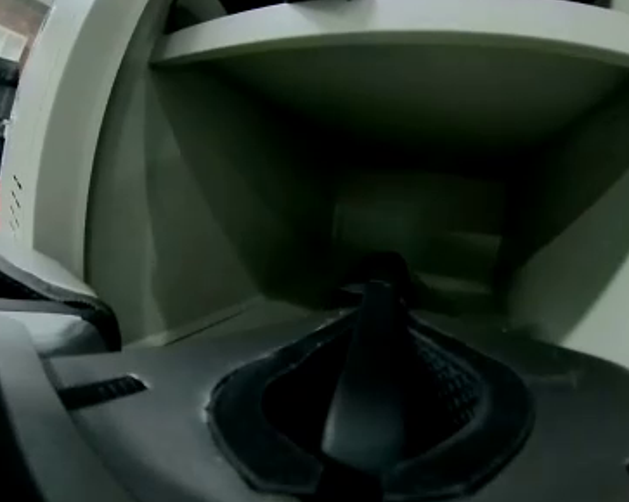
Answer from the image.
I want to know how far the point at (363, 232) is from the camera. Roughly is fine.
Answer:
around 17 inches
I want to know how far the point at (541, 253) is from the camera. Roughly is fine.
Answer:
around 7 inches
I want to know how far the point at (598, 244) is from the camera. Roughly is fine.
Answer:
around 4 inches
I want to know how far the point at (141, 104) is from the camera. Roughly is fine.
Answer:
around 6 inches
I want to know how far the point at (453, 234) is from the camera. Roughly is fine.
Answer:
around 15 inches
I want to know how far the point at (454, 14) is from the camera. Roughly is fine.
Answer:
around 2 inches
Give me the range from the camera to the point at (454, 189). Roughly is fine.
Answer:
around 14 inches
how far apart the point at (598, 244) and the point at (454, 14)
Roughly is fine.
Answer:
around 6 inches
